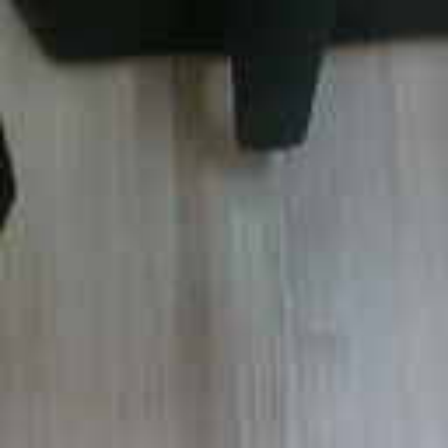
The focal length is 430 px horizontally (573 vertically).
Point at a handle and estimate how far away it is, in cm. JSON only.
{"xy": [278, 47], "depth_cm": 15.3}
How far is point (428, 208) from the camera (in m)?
0.247
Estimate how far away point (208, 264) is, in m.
0.248
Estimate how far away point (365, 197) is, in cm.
24.8
